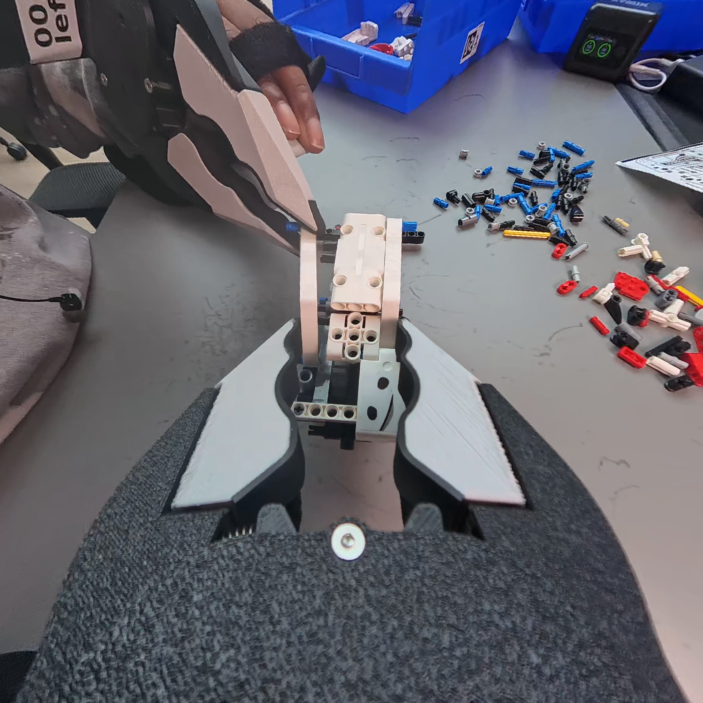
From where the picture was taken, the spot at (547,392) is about 0.205 metres away.
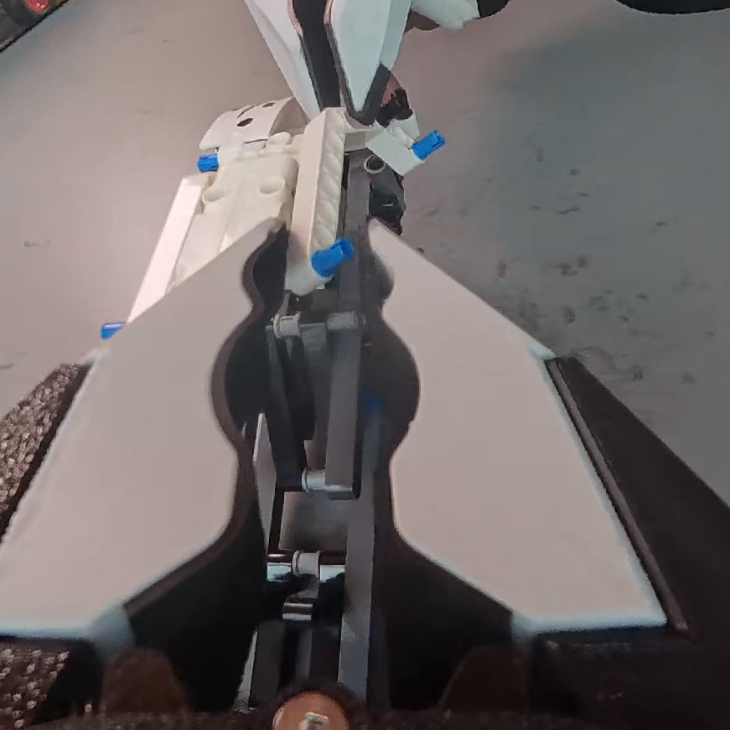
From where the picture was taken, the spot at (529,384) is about 0.094 metres away.
